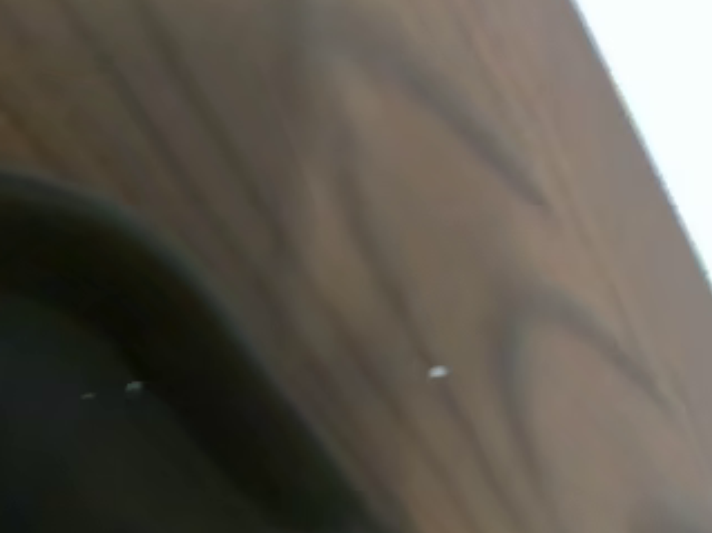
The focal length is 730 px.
Please report the distance between the lens and the spot at x=235, y=199. Looks like 14.1 centimetres.
Which is farther out, the spot at x=688, y=435 or the spot at x=389, y=112? The spot at x=688, y=435, by depth.
Depth difference? the spot at x=664, y=480 vs. the spot at x=135, y=444. By about 14.2 centimetres.
Camera-to-spot at x=92, y=25 range? That's 12.4 centimetres.
The spot at x=695, y=380 closer than 40 centimetres to the lens? yes
